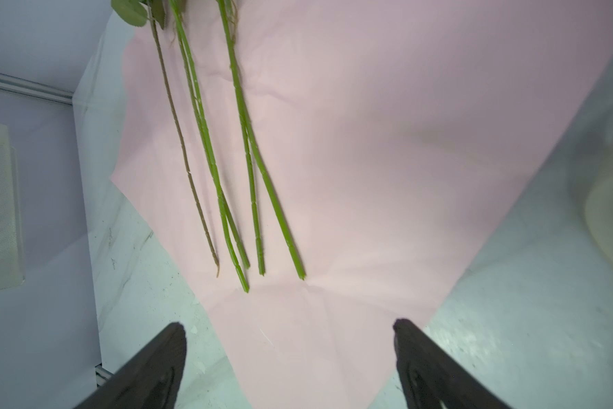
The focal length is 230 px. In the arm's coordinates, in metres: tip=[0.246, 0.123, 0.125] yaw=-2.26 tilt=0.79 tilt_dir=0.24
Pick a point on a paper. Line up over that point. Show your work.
Paper: pixel (412, 104)
Going straight down, the gripper lands at: (371, 267)
Gap right in the image ≈ 0.028 m
Gap up in the image ≈ 0.110 m
Image right, in the arm's axes = (cos(yaw), sin(yaw)) = (cos(-2.26), sin(-2.26)) = (-0.636, -0.772)
Image up, in the arm's axes = (-sin(yaw), cos(yaw)) = (0.772, -0.636)
Move = gap right × image right + gap up × image up = 0.028 × (-0.636, -0.772) + 0.110 × (0.772, -0.636) = (0.067, -0.092) m
Target = tip + move = (0.246, 0.123) + (0.067, -0.092) = (0.313, 0.031) m
Length of the move = √(0.067² + (-0.092)²) = 0.114 m
Already lined up (within 0.02 m)? 0.114 ≥ 0.02, so no
